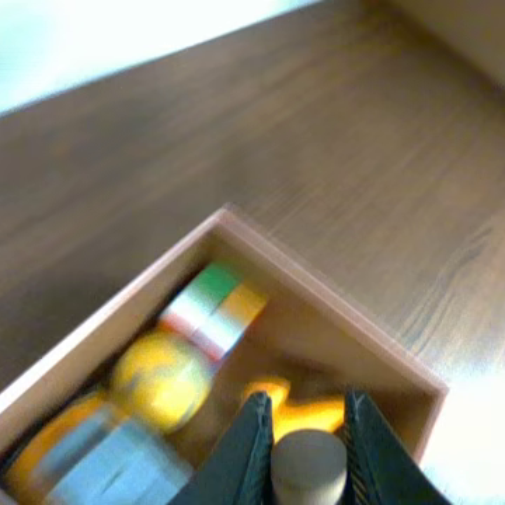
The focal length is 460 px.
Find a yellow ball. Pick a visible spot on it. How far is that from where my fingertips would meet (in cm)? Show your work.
Where the fingertips would meet: pixel (308, 415), depth: about 9.5 cm
Yellow ball: pixel (163, 369), depth: about 26.8 cm
Forward = object depth - fingertip depth = 26.8 - 9.5 = 17.3 cm
Right of the fingertips: about -8.7 cm
Down from the fingertips: about 3.4 cm
Straight-line distance = sqrt(forward^2 + right^2 + down^2) = sqrt(17.3^2 + (-8.7)^2 + 3.4^2) = 19.7 cm
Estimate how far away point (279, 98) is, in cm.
55.0
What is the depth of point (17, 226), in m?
0.347
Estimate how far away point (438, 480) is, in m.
0.358
